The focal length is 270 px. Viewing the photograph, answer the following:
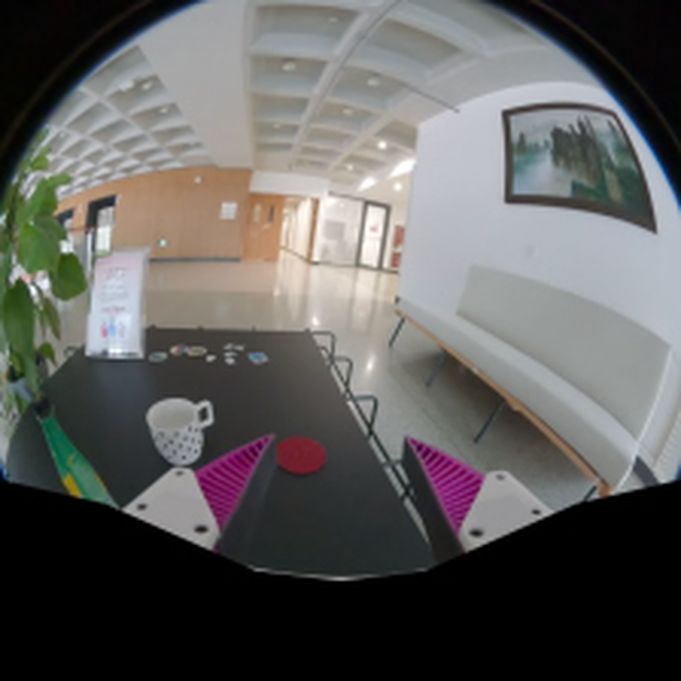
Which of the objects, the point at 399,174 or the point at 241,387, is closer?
the point at 241,387

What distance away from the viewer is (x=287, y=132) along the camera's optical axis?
13.750ft

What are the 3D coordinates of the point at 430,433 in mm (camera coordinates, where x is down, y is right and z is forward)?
(426, 407, 1114)

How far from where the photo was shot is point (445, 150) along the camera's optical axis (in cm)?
250.5

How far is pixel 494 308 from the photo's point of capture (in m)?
1.794

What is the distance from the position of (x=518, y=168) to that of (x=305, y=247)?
21.418ft

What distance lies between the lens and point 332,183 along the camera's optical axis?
6.608 metres

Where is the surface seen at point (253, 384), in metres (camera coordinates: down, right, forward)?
(0.109, -0.213, 0.621)

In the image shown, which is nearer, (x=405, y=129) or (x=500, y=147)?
(x=500, y=147)

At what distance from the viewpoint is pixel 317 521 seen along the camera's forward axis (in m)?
0.303

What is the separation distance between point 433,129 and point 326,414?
3.981 metres

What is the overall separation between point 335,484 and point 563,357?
4.925 ft

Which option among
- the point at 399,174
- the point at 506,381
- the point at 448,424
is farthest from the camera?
the point at 399,174

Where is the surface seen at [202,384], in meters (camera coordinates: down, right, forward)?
(0.108, -0.334, 0.574)

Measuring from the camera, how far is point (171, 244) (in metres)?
6.151

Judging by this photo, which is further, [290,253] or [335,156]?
[290,253]

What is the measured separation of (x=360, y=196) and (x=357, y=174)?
667mm

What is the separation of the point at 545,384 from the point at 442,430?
0.539 m

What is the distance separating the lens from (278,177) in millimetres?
6510

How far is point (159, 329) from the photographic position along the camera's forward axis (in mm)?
836

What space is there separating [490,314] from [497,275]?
1.044 feet

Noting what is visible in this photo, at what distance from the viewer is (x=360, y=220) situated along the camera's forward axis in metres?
7.218

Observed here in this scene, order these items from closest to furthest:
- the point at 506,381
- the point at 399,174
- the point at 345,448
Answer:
the point at 345,448 < the point at 506,381 < the point at 399,174
